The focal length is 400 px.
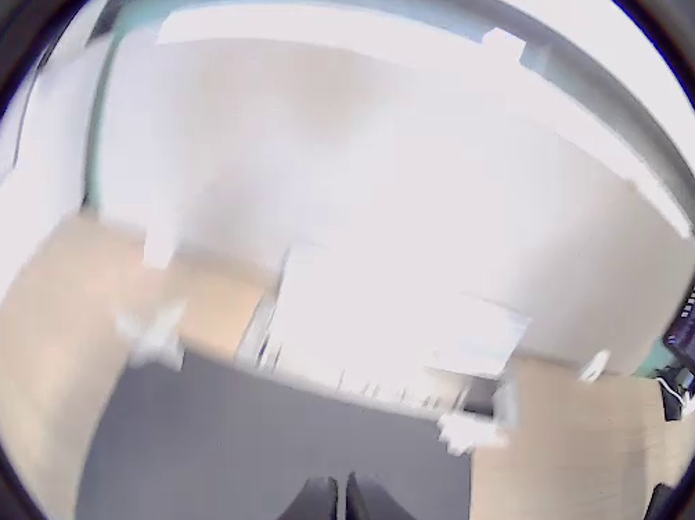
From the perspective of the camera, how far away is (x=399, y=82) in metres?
0.33

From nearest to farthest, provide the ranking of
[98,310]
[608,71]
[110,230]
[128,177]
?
1. [608,71]
2. [98,310]
3. [128,177]
4. [110,230]

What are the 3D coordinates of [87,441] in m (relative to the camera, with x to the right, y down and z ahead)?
(-0.270, 0.179, 0.245)

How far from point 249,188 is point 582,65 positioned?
1.381ft

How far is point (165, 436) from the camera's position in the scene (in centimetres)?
29.8

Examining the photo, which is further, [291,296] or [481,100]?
[291,296]

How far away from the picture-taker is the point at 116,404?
302 millimetres

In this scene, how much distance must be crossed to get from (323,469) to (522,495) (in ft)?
0.76

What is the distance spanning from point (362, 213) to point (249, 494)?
1.022 feet

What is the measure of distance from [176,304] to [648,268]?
64.2cm

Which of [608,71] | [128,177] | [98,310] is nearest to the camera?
[608,71]

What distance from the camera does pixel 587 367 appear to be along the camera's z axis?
479 millimetres

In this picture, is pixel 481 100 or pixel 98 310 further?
pixel 98 310

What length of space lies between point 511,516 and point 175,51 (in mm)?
656

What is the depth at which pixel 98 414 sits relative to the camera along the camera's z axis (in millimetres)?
281

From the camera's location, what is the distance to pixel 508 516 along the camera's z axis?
0.29 m

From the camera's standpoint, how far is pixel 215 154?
407 mm

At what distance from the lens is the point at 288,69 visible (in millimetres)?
339

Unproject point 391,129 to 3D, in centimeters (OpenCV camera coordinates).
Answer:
(4.2, -12.8, 36.0)

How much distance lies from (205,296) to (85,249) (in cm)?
24.9

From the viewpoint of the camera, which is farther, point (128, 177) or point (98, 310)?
point (128, 177)

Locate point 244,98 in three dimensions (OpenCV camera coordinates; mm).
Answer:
(-109, -173, 363)

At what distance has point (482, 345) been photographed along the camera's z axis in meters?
0.46
